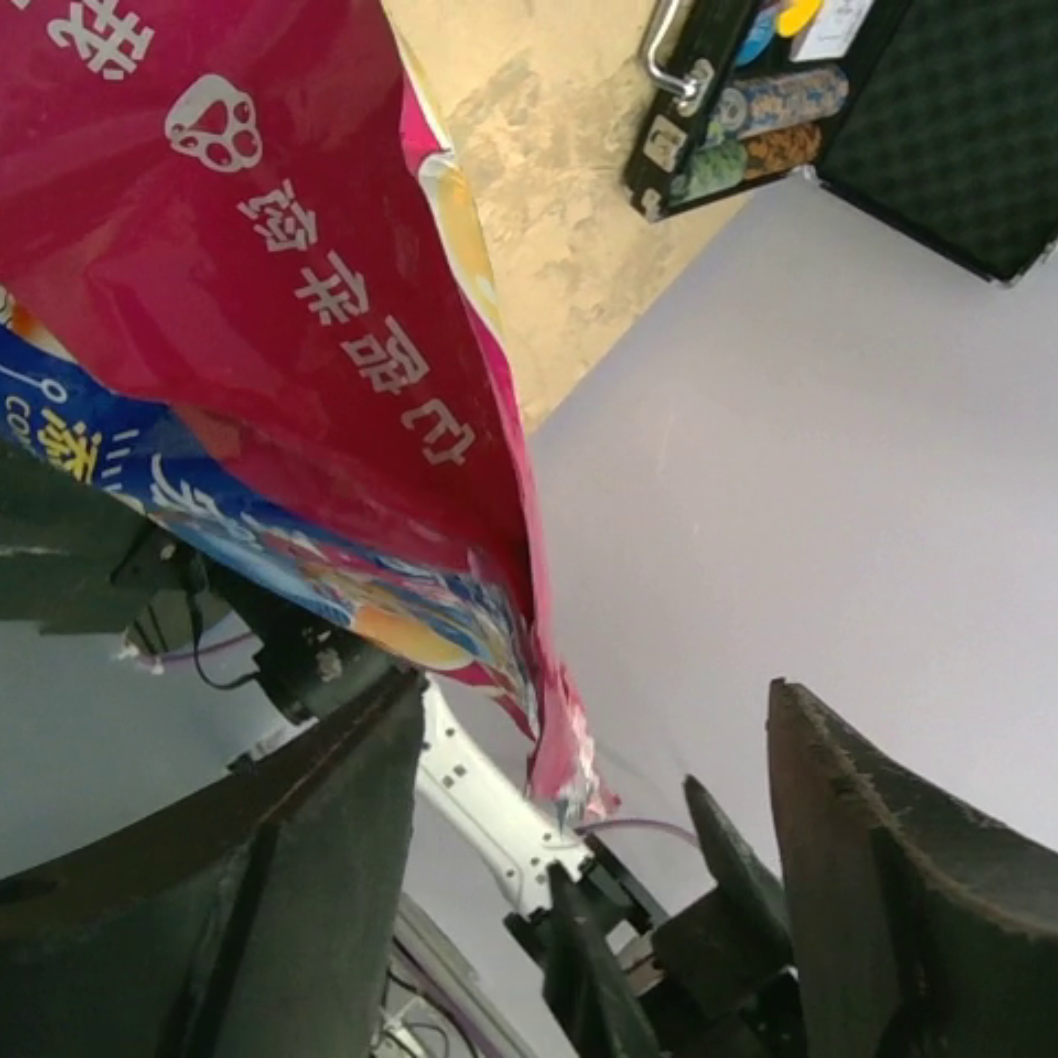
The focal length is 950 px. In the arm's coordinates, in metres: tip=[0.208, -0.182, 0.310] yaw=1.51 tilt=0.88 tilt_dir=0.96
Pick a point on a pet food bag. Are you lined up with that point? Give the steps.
Pet food bag: pixel (113, 203)
Where the gripper would land if it went straight down: (518, 617)
Offset right in the picture ~ 0.002 m
Offset up in the picture ~ -0.012 m (measured in the arm's xy plane; from this camera angle, the point appears above the landing spot)
Picture right, in the arm's axes = (cos(yaw), sin(yaw)) = (cos(1.51), sin(1.51)) = (0.061, 0.998)
Picture up, in the arm's axes = (-sin(yaw), cos(yaw)) = (-0.998, 0.061)
Move = offset right * picture right + offset up * picture up = 0.002 * (0.061, 0.998) + (-0.012) * (-0.998, 0.061) = (0.012, 0.001) m
Goal = tip + move = (0.208, -0.182) + (0.012, 0.001) = (0.220, -0.181) m
Length of the move = sqrt(0.012**2 + 0.001**2) = 0.012 m
Lined up (within 0.02 m)? 0.012 < 0.02, so yes
